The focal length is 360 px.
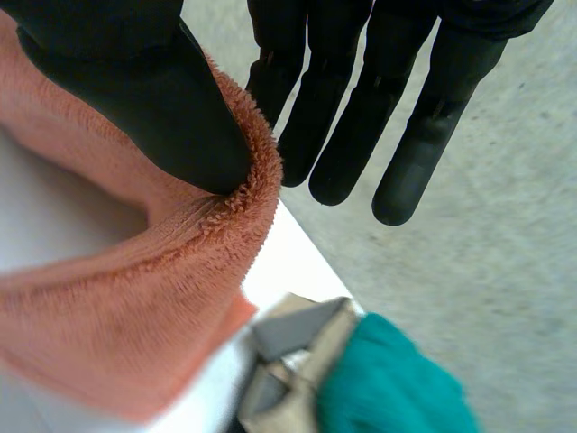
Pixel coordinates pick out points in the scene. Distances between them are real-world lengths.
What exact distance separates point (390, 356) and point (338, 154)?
28.3 centimetres

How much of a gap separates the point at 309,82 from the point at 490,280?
62.9 cm

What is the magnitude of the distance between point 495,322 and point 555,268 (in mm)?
137

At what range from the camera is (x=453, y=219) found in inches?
24.57

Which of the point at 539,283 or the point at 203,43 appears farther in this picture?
the point at 203,43

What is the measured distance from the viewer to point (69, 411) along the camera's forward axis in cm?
25.2

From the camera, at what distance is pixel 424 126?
117 millimetres

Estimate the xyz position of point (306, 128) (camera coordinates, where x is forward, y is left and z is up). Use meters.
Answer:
(0.130, -0.008, 0.031)

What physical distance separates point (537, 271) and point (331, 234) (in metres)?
0.359

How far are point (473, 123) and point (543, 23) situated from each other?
162mm

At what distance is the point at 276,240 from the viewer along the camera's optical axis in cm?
62.1

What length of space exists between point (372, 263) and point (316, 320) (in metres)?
0.329

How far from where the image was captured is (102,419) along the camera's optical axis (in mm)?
264

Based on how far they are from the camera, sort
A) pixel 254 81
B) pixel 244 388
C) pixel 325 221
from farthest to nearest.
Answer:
1. pixel 325 221
2. pixel 244 388
3. pixel 254 81

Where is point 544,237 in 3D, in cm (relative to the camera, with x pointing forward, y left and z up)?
(57.7, -42.6, -4.0)

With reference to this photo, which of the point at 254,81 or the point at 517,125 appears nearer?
the point at 254,81

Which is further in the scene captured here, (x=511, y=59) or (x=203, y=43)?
(x=203, y=43)

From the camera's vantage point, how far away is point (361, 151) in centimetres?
12.8

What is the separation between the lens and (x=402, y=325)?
2.300 feet

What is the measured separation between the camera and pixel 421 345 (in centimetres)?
69.4

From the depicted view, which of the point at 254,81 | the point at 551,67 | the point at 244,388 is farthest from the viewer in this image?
the point at 551,67

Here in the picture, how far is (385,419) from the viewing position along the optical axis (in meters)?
0.268

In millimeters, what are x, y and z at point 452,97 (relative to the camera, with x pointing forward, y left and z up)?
(112, -53, 37)
